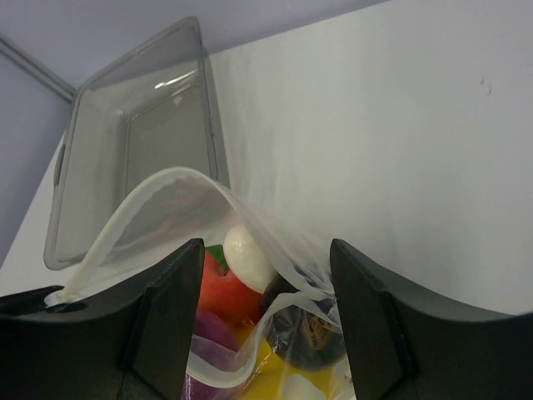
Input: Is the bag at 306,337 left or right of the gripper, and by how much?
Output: I'd say 26 millimeters right.
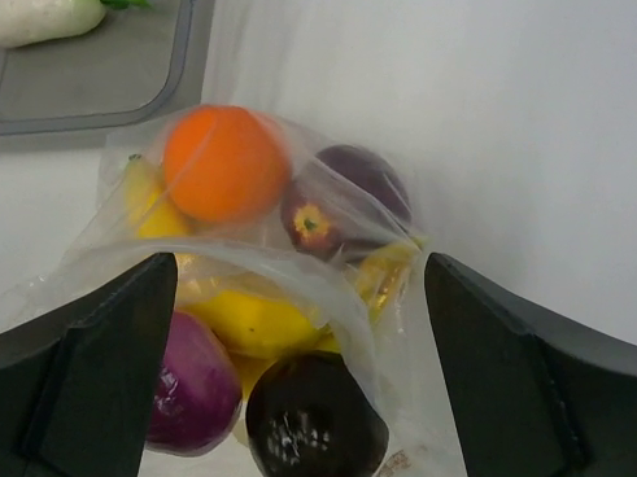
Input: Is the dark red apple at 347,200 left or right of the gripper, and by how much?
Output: I'd say 26 millimeters right.
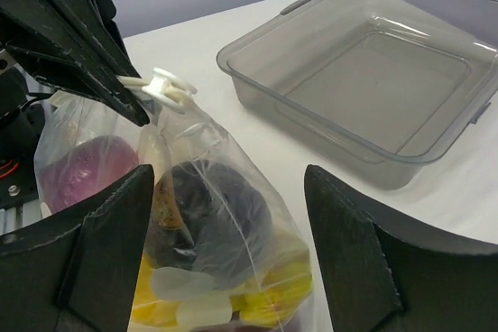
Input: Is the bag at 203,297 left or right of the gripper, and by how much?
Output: I'd say 12 millimeters left.
